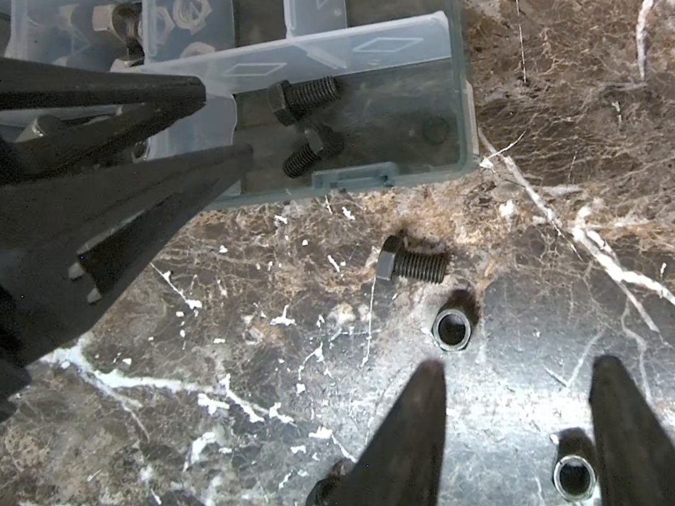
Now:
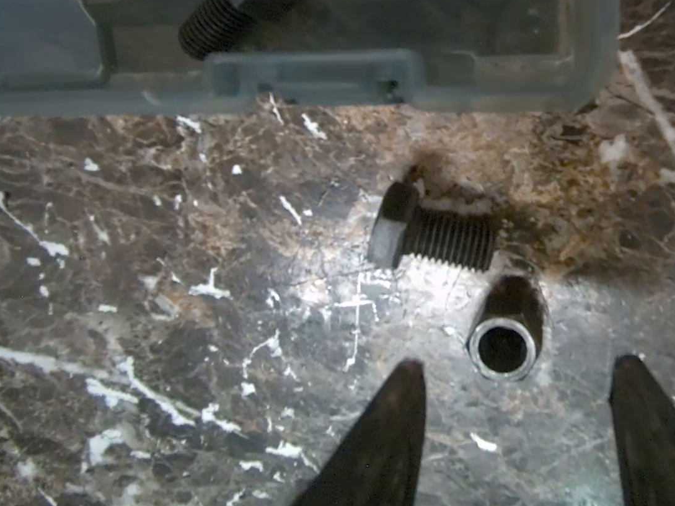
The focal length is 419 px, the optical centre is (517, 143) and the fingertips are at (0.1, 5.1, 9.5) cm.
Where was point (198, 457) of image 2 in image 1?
[264, 447]
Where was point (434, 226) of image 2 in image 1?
[411, 257]
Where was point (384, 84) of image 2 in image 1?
[382, 177]
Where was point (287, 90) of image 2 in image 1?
[336, 183]
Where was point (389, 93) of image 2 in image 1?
[385, 182]
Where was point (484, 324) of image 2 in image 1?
[440, 314]
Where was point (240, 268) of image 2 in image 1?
[302, 303]
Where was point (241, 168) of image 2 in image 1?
[307, 241]
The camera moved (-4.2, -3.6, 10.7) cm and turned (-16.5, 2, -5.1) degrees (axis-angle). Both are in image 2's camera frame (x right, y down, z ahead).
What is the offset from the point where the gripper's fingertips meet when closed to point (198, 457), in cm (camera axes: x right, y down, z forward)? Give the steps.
In image 1: (264, 447)
Lens distortion: small
Without the rotation = (264, 447) rotated by (16.5, -2, 5.1) degrees = (262, 275)
Parallax in y = 275 - 457 = -182 px
Pixels from centre = 275 - 143 = 132 px
Depth = (focal length × move down - pixels from centre × move ahead) / parallax = (419 × (-3.6) - 132 × 10.7) / (-182) = (-1508.4 - 1412.4) / (-182) = -2920.8 / (-182) = 16.0 cm
Right of the camera ≈ -12.3 cm
Down from the camera ≈ 11.2 cm
Offset = (right, down, depth) - fingertips = (-12.3, 11.2, 16.0) - (0.1, 5.1, 9.5) = (-12.4, 6.1, 6.5) cm
Between the fingers? no
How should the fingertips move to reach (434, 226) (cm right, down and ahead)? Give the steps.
In image 1: (411, 257)
Lens distortion: small, but non-square pixels can throw off triangulation
Estimated depth ≈ 12.0 cm
Right of the camera ≈ -2.4 cm
Down from the camera ≈ 2.2 cm
Offset = (right, down, depth) - fingertips = (-2.4, 2.2, 12.0) - (0.1, 5.1, 9.5) = (-2.5, -2.9, 2.5) cm
Between the fingers? no
